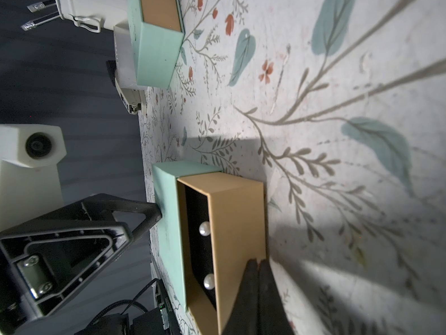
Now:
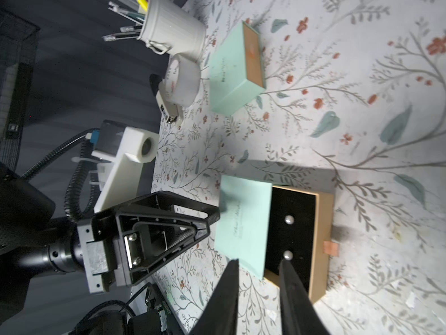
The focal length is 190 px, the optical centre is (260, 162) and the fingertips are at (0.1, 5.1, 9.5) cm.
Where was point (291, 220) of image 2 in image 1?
[205, 230]
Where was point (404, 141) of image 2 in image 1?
[353, 37]
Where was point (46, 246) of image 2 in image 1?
out of view
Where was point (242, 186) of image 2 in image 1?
[159, 181]
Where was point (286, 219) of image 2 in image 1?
[201, 228]
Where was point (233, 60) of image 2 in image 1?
[134, 4]
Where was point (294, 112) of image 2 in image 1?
[210, 54]
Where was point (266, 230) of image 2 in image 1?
[180, 243]
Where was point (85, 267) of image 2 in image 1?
out of view
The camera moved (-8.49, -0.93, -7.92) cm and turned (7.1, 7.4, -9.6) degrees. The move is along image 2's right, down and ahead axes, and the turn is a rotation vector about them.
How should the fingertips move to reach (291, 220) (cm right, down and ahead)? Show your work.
Match in image 1: (205, 230)
Lens distortion: small
Corrected for the turn = (205, 230) rotated by (-7.1, -7.4, 9.6) degrees = (159, 249)
Parallax in x = 159 - 291 = -132 px
Pixels from centre = 159 - 260 = -101 px
Depth = (focal length * move right - pixels from centre * move ahead) / parallax = (190 * (-8.49) - (-101) * (-7.92)) / (-132) = (-1613.1 - 799.92) / (-132) = -2413.02 / (-132) = 18.3 cm
Right of the camera: about 3.0 cm
Down from the camera: about 5.2 cm
Offset = (right, down, depth) - fingertips = (3.0, 5.2, 18.3) - (0.1, 5.1, 9.5) = (2.9, 0.1, 8.8) cm
If I closed now, would that point be between the fingertips? no
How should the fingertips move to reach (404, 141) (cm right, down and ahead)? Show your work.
Match in image 1: (353, 37)
Lens distortion: small
Corrected for the turn = (353, 37) rotated by (-7.1, -7.4, 9.6) degrees = (335, 87)
Parallax in x = 335 - 404 = -69 px
Pixels from centre = 335 - 260 = 75 px
Depth = (focal length * move right - pixels from centre * move ahead) / parallax = (190 * (-8.49) - 75 * (-7.92)) / (-69) = (-1613.1 - (-594)) / (-69) = -1019.1 / (-69) = 14.8 cm
Right of the camera = (x - centre x) * depth / focal length = (404 - 260) * 14.8 / 190 = 11.2 cm
Down from the camera = (y - centre y) * depth / focal length = (141 - 162) * 14.8 / 190 = -1.6 cm
Offset = (right, down, depth) - fingertips = (11.2, -1.6, 14.8) - (0.1, 5.1, 9.5) = (11.1, -6.7, 5.3) cm
If I closed now, would that point be between the fingertips? no
